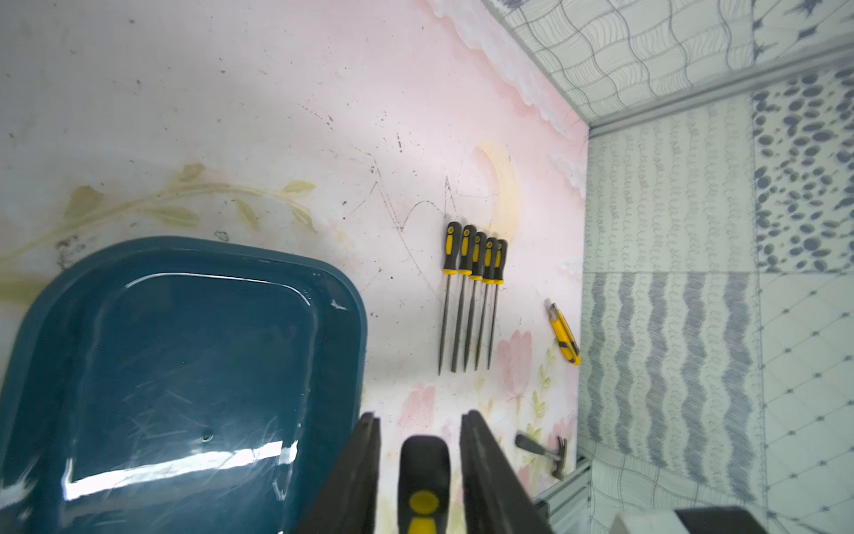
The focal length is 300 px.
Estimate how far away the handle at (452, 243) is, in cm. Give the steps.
True size ≈ 6.2 cm
Endpoints: (449, 274), (455, 221)
Size in the image = √((455 - 449)² + (274 - 221)²) = 53 px
Depth = focal length · true size / size in the image = 300 · 6.2 / 53 = 35.1 cm
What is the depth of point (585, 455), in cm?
68.2
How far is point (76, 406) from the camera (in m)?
0.17
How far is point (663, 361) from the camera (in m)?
0.60
